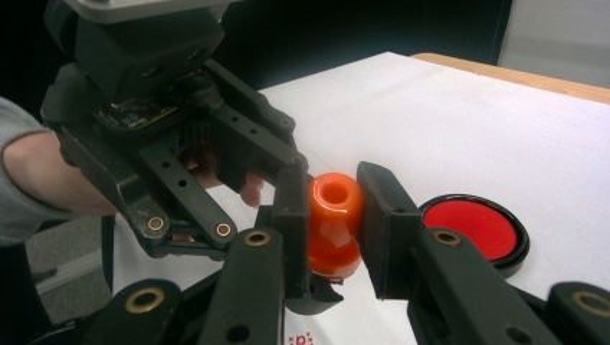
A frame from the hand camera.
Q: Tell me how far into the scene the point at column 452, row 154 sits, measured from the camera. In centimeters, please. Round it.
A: 30cm
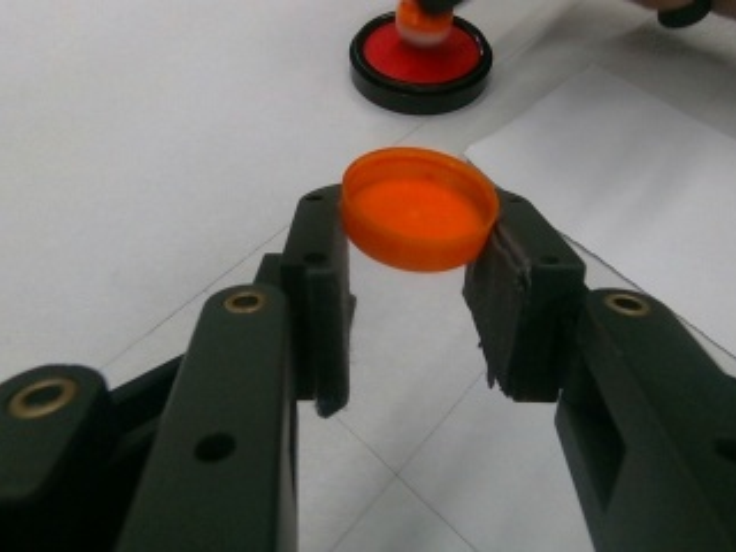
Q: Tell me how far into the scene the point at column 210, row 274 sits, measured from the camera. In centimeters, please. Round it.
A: 18cm
